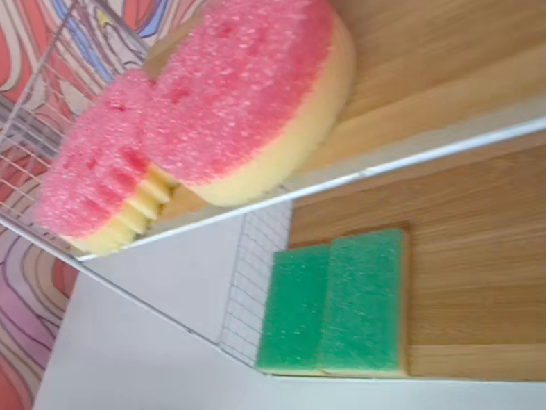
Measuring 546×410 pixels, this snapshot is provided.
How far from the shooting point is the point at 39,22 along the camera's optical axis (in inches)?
26.16

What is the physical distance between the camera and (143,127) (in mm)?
233

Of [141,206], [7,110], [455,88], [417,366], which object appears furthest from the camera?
[7,110]

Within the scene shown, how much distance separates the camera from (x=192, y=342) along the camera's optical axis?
0.56 meters

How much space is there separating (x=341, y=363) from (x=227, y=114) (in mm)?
275

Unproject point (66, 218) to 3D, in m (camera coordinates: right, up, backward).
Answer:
(-0.113, -0.007, -0.242)

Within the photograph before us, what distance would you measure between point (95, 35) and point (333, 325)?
528 mm

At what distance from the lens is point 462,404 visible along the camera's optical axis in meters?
0.36

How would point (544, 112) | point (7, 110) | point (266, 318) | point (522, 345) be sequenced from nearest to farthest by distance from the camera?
1. point (544, 112)
2. point (522, 345)
3. point (266, 318)
4. point (7, 110)

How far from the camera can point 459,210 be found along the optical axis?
42.5 centimetres

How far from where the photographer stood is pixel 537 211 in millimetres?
384

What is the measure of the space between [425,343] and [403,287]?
0.145ft

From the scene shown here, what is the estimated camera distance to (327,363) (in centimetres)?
40.6

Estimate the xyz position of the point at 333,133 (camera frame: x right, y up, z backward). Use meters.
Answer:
(0.024, 0.028, -0.199)

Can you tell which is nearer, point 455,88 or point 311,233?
point 455,88

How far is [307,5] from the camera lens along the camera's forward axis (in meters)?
0.18

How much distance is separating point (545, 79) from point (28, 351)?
2.773 ft

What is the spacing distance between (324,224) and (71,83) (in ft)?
1.66

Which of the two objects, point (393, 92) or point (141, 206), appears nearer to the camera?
point (393, 92)

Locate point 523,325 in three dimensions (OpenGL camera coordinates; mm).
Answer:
(175, -80, -351)

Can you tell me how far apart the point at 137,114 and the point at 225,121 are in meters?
0.08

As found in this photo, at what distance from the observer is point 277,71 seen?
177mm

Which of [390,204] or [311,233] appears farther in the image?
[311,233]
